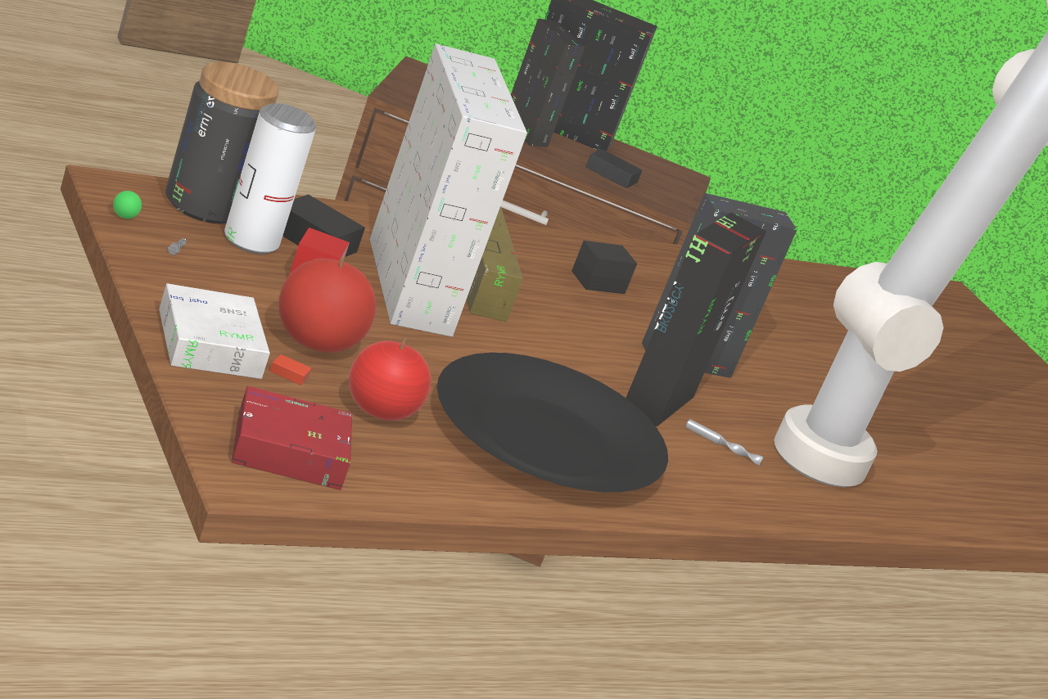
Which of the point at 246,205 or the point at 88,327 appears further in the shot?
the point at 88,327

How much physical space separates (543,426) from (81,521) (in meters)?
1.376

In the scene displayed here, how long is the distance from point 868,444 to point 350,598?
1304 mm

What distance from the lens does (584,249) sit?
77.96 inches

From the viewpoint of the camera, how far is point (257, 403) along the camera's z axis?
1.512 meters

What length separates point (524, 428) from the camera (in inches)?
65.75

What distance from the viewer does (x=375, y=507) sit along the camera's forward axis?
1.491 metres

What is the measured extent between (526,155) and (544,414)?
1361 mm

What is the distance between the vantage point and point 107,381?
3228 millimetres

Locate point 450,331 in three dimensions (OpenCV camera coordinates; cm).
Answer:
(-6.8, -1.6, 177.8)

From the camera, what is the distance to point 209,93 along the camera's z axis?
1763 mm

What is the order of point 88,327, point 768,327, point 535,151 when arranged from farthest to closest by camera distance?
point 88,327 > point 535,151 > point 768,327

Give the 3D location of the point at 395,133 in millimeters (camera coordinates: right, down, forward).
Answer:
(-200, -337, 3017)

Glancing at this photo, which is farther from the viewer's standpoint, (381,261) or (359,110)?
(359,110)

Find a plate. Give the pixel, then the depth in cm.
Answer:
(553, 422), 169.6 cm

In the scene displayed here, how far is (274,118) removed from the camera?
173.6 cm

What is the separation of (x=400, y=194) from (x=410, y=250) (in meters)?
0.094

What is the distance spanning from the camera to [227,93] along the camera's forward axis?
1755 mm

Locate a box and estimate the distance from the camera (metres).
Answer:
[694,316], 1.716 metres
